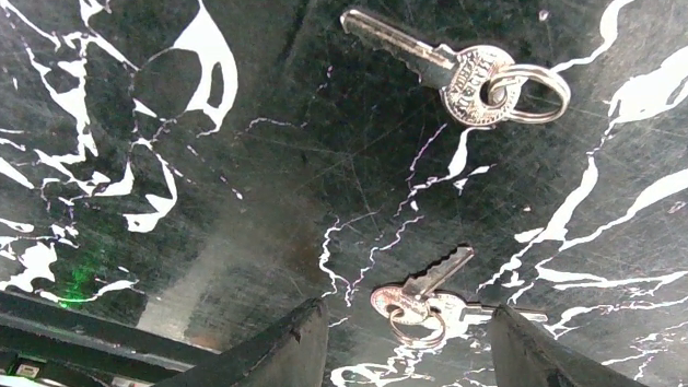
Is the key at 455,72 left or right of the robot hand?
Right.

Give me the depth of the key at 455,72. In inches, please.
3.5 in.

